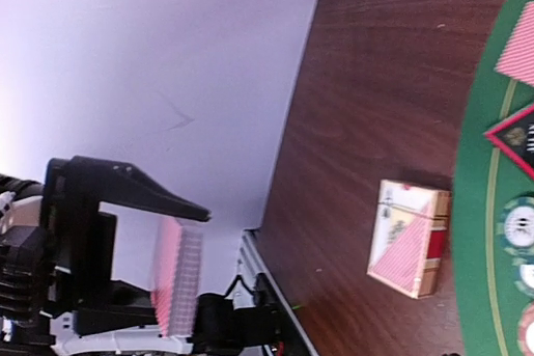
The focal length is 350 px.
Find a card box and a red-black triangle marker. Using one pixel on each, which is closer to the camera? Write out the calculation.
Card box: at (411, 238), depth ~ 28.1 cm
Red-black triangle marker: at (525, 135), depth ~ 20.1 cm
Compare the depths: 20.1 < 28.1
Answer: red-black triangle marker
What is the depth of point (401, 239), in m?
0.290
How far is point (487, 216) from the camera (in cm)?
23.5
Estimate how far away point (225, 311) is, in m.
0.473
